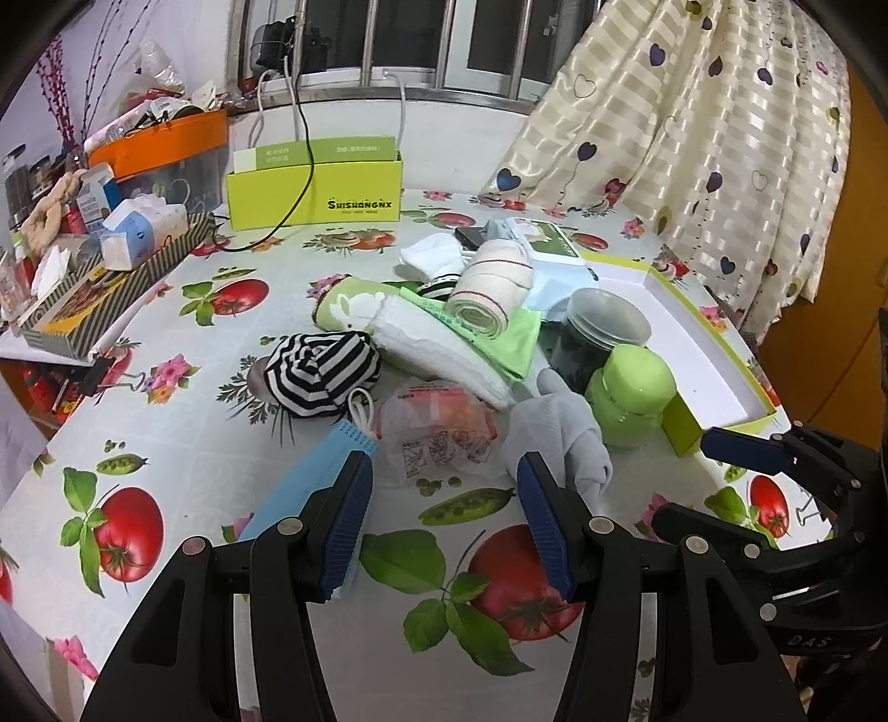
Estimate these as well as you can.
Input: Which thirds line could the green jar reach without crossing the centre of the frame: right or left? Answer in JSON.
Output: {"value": "right"}
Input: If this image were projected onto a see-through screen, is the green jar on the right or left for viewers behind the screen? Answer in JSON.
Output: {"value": "left"}
